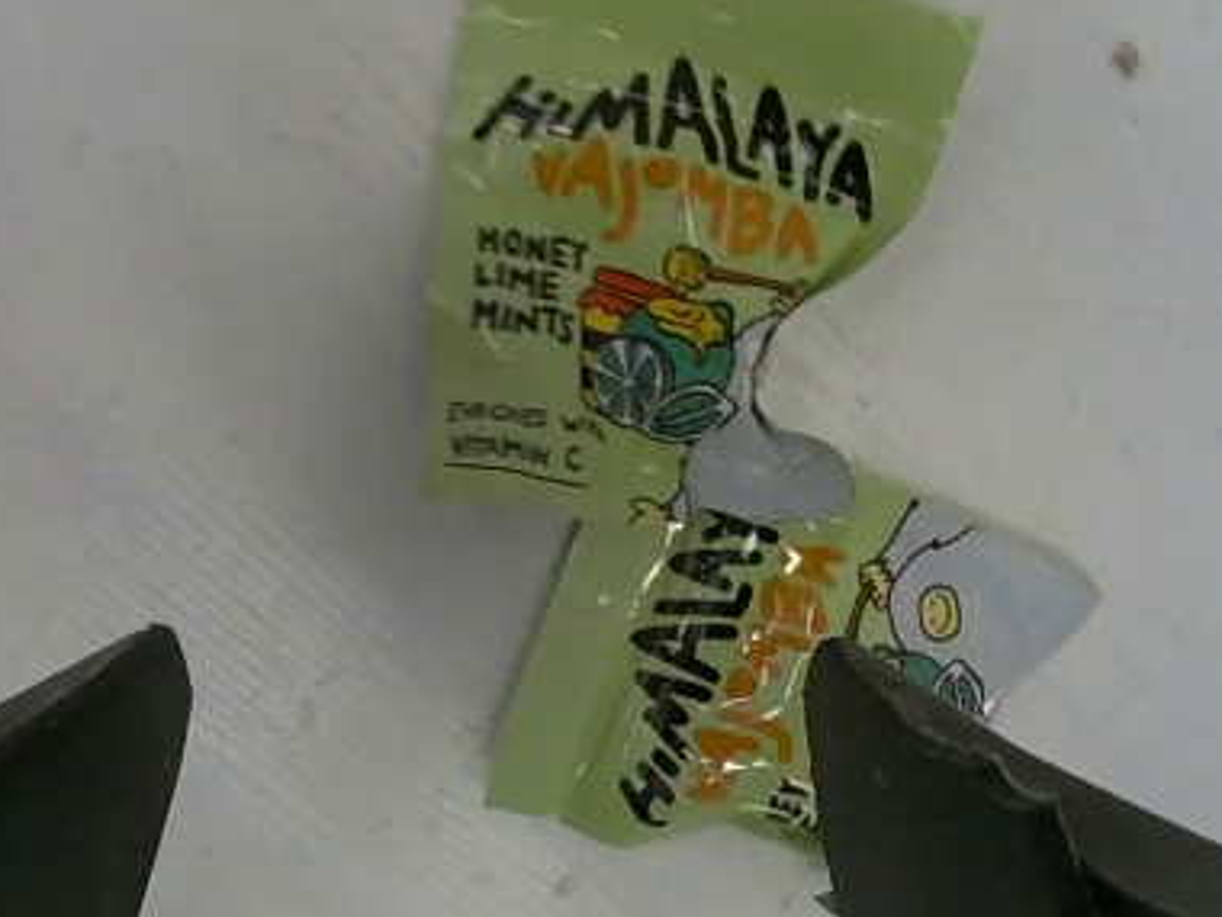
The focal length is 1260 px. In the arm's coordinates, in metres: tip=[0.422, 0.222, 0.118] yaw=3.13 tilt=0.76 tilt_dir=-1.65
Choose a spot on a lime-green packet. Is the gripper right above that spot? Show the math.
Lime-green packet: at (657, 712)
Where the gripper would land: (481, 540)
Gap right in the image: about 0.034 m
Gap up in the image: about -0.033 m
Image right, in the arm's axes = (cos(yaw), sin(yaw)) = (cos(3.13), sin(3.13)) = (-1.000, 0.012)
Image up, in the arm's axes = (-sin(yaw), cos(yaw)) = (-0.012, -1.000)
Move = gap right * image right + gap up * image up = 0.034 * (-1.000, 0.012) + (-0.033) * (-0.012, -1.000) = (-0.034, 0.033) m
Target = tip + move = (0.422, 0.222) + (-0.034, 0.033) = (0.388, 0.255) m
Length of the move = sqrt((-0.034)^2 + 0.033^2) = 0.047 m
Lined up (within 0.02 m)? 0.047 >= 0.02, so no
